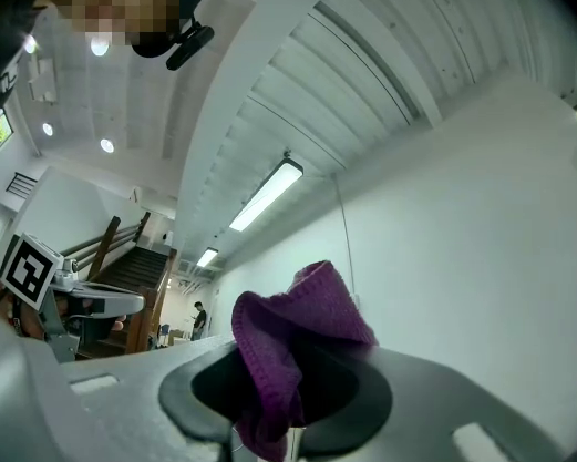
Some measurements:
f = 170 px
So is the point at column 291, row 218 further from the camera than 1 m, would you say? Format: JSON Answer: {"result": true}
how far is the point at column 388, row 233 from the point at column 135, row 229 in real life
I need it in metres. Format: JSON Answer: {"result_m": 5.42}
Say how far the point at column 317, row 129 is from the point at column 366, row 120. I need it in metres. Format: JSON Answer: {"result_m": 0.40}
